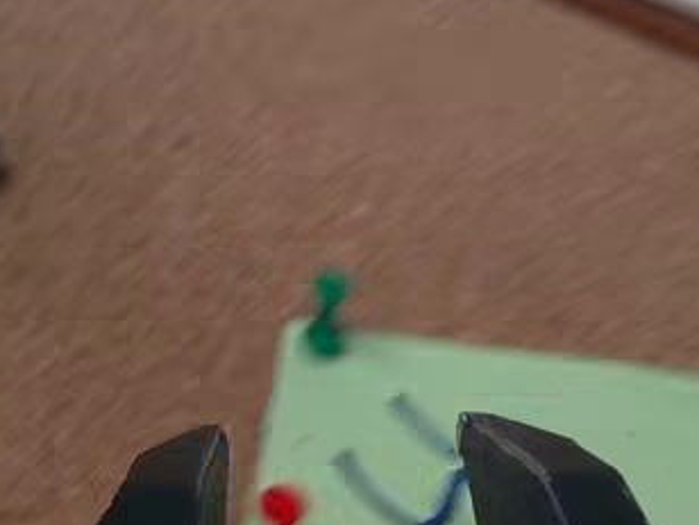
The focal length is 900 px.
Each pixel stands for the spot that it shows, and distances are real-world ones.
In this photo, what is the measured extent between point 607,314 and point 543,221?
2.5 cm

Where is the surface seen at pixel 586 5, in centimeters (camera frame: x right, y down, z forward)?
(5.9, -6.4, 24.0)

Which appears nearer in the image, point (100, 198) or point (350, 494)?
point (350, 494)

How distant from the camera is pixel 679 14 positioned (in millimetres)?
238

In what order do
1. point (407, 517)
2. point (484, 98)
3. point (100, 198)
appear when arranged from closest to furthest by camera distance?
point (407, 517)
point (100, 198)
point (484, 98)

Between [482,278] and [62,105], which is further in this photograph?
[62,105]

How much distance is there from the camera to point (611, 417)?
147 mm

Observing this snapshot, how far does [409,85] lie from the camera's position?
0.210m

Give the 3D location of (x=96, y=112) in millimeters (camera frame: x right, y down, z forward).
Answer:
(-55, -32, 194)

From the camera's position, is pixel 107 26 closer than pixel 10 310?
No

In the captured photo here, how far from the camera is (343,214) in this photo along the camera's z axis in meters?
0.176

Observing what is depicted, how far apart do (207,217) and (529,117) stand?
0.251 feet

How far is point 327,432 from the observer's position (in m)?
0.139

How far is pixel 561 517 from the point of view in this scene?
0.074m

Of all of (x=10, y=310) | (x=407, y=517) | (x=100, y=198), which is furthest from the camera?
(x=100, y=198)

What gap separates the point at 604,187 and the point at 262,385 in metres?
0.086

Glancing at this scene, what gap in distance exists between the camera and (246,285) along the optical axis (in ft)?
0.528

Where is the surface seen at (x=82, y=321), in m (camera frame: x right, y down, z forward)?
(-0.046, 0.010, 0.151)

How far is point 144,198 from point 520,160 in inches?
3.06

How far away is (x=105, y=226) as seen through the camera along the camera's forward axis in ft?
0.554

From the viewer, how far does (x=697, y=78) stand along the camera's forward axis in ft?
0.724

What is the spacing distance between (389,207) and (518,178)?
0.094 ft
